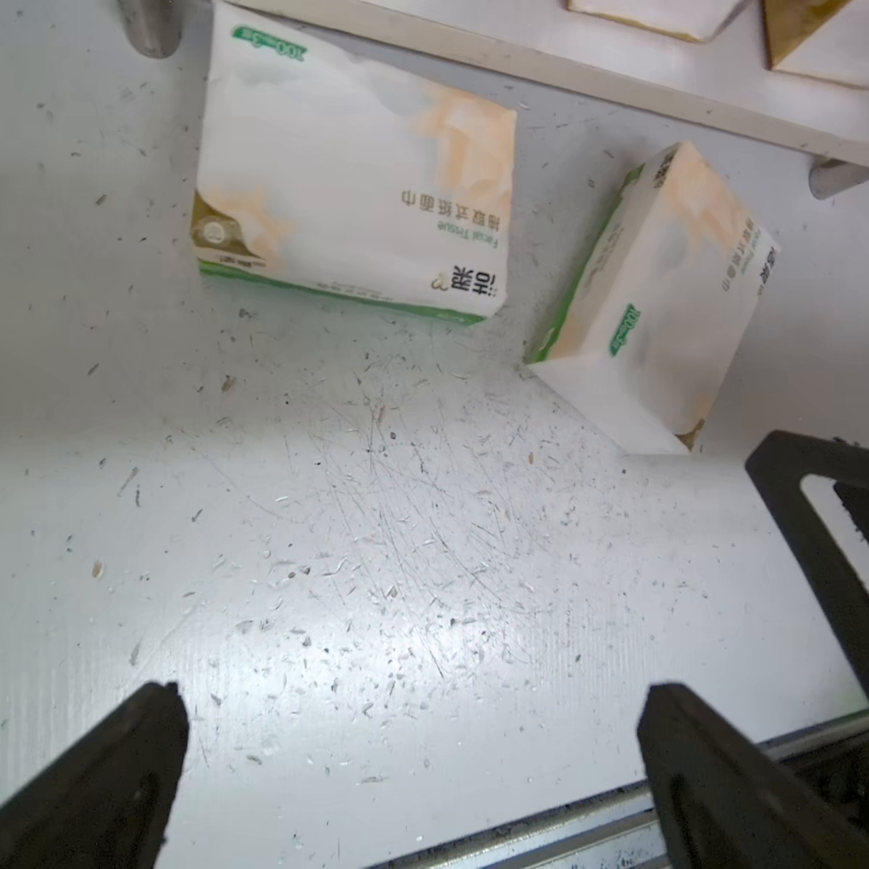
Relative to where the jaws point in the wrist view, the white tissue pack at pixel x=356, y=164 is 9 cm up.
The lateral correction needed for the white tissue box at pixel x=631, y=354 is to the right.
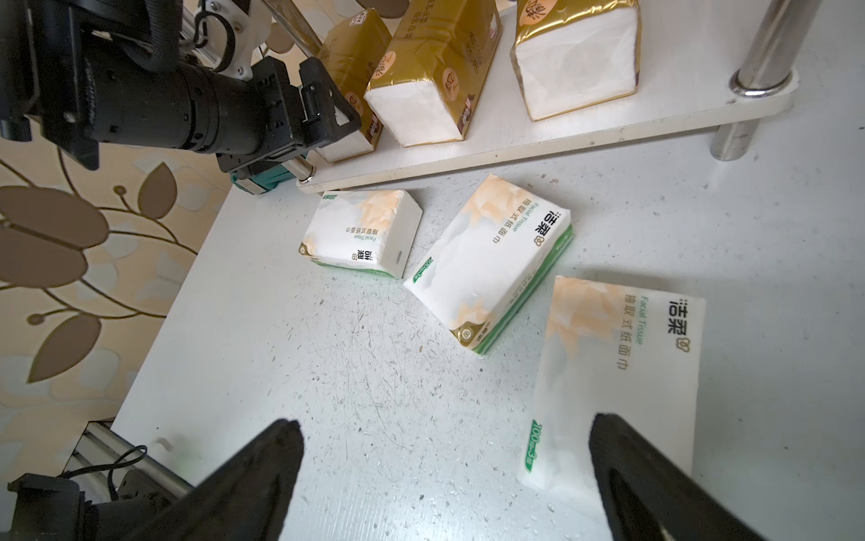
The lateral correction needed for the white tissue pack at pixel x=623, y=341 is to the right.
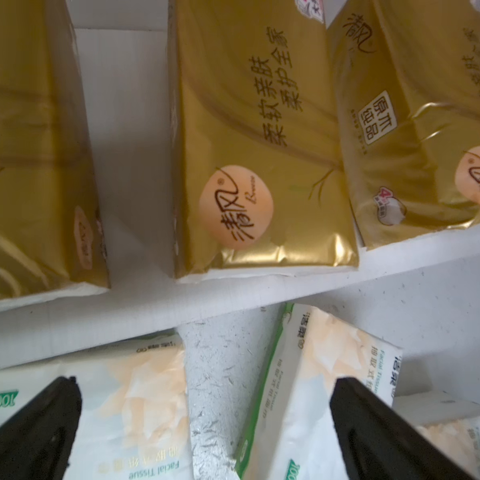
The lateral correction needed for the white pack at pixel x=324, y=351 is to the right.
